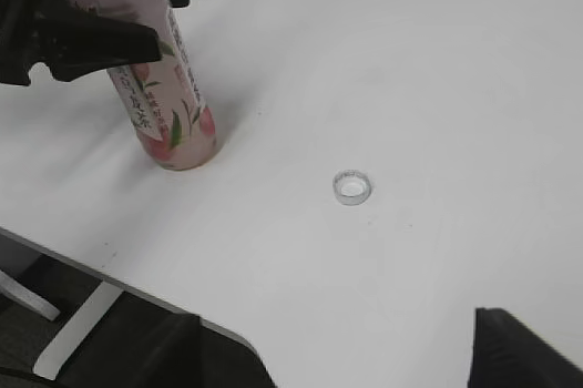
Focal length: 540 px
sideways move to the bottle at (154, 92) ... 13 cm left
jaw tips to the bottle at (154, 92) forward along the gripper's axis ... 30 cm
